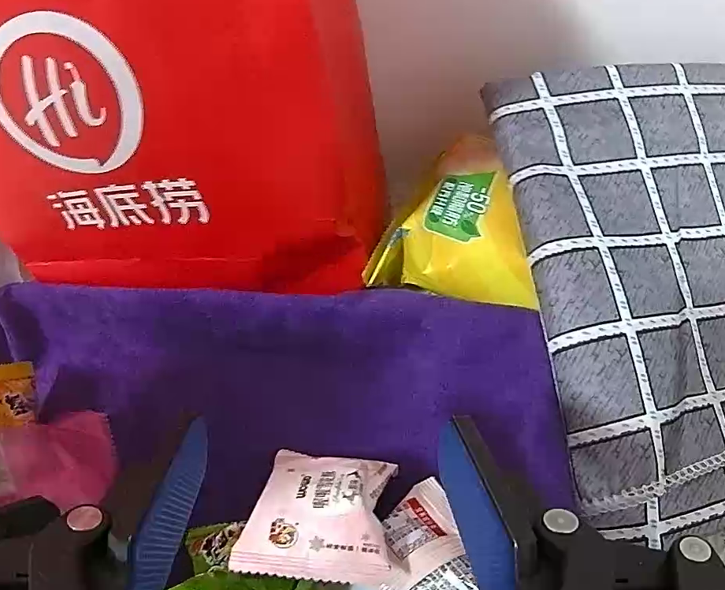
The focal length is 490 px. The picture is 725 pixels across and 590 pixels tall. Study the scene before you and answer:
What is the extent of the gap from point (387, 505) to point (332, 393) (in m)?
0.06

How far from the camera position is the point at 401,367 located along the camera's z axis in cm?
22.3

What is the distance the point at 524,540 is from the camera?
0.07m

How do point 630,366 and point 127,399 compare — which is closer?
point 630,366

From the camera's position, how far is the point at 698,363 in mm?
173

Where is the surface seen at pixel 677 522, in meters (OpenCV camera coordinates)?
(0.125, 0.087, 0.145)

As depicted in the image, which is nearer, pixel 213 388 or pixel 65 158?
pixel 65 158

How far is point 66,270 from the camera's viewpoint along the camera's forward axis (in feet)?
0.84

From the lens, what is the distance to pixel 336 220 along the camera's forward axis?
0.21 meters

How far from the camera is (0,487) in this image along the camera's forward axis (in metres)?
0.14

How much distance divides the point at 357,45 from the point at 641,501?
0.798 ft

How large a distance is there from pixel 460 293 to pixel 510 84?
0.11 meters

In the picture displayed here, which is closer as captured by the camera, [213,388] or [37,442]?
[37,442]

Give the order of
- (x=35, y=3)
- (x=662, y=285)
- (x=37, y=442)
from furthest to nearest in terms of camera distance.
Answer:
(x=662, y=285) → (x=37, y=442) → (x=35, y=3)

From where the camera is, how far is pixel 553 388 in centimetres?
18.5

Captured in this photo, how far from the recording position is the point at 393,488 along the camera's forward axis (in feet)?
0.64

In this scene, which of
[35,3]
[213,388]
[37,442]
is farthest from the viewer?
[213,388]

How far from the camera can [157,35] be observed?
0.14 meters

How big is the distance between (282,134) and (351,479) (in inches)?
5.20

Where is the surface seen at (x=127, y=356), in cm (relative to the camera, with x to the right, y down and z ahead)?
(-13.5, 3.5, 25.6)

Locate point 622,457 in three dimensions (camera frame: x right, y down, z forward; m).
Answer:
(0.100, 0.061, 0.160)

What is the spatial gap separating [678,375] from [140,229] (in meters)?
0.26

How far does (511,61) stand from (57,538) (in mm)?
295
